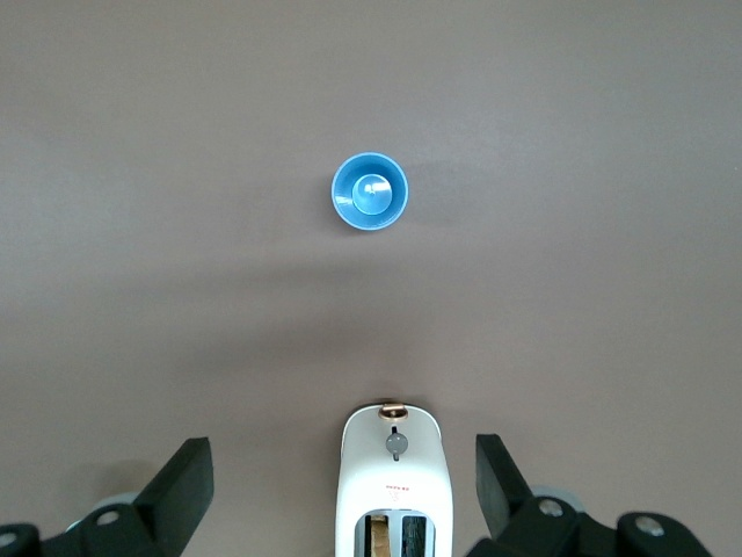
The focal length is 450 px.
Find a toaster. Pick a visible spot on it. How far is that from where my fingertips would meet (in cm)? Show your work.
Where the fingertips would meet: at (344, 443), depth ~ 16.4 cm
Toaster: at (392, 477), depth ~ 48.7 cm
Forward = object depth - fingertip depth = 48.7 - 16.4 = 32.3 cm
Right of the fingertips ~ 3.1 cm
Down from the fingertips ~ 15.5 cm
Straight-line distance = sqrt(forward**2 + right**2 + down**2) = sqrt(32.3**2 + 3.1**2 + 15.5**2) = 36.0 cm
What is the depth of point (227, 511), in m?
0.672
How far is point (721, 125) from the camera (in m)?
0.556
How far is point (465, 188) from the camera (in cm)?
58.0
